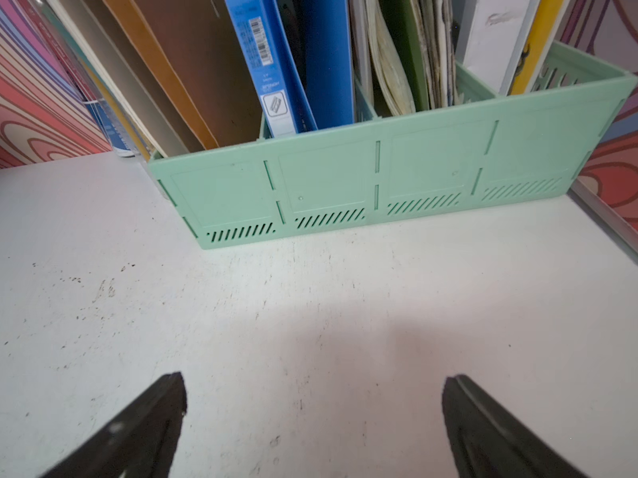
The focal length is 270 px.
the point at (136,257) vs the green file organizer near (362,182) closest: the green file organizer near (362,182)
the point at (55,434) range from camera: 169 millimeters
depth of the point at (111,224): 297 millimeters
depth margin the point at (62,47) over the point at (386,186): 100 millimeters
